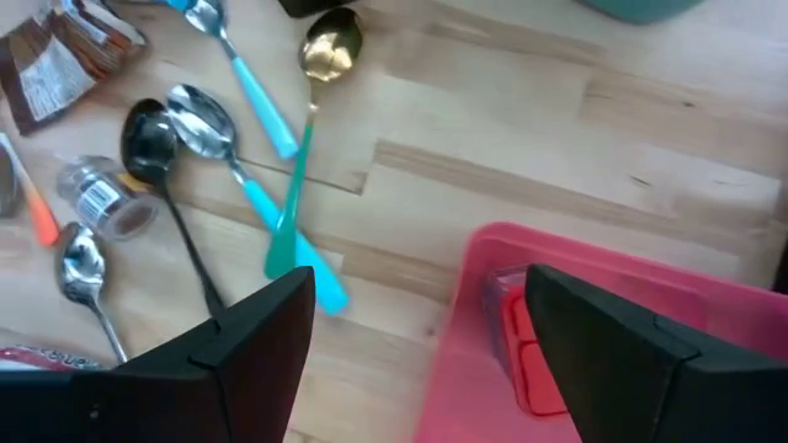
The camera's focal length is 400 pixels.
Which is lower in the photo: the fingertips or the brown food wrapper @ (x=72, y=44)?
the fingertips

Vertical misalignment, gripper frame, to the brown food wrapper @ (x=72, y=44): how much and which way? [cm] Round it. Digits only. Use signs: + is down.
-7

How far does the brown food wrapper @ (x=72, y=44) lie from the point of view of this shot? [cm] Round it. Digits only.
28

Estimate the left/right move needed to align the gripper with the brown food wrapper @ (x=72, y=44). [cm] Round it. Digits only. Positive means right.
-24

